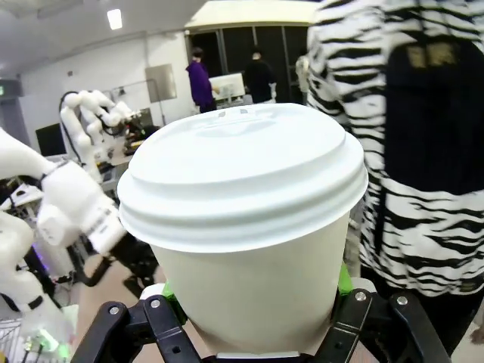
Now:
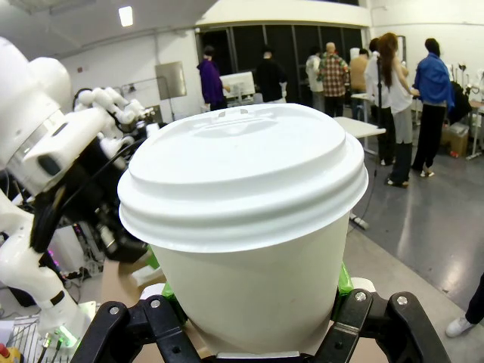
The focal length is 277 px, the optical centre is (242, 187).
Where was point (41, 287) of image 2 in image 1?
[20, 291]
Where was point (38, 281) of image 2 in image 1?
[17, 285]
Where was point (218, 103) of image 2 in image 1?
[207, 106]
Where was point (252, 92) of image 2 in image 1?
[242, 94]
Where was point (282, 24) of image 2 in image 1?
[272, 25]
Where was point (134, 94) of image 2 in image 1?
[125, 97]
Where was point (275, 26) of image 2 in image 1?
[265, 28]
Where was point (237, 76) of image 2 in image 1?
[227, 77]
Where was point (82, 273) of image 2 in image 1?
[71, 277]
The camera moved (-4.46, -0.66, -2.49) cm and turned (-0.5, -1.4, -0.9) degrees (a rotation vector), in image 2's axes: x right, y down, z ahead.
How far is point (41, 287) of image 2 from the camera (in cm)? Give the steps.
In image 1: (20, 291)
Lens distortion: too large to triangulate
Depth ≈ 58.9 cm
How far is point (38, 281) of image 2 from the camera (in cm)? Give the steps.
In image 1: (17, 285)
Lens distortion: too large to triangulate
Depth ≈ 58.0 cm
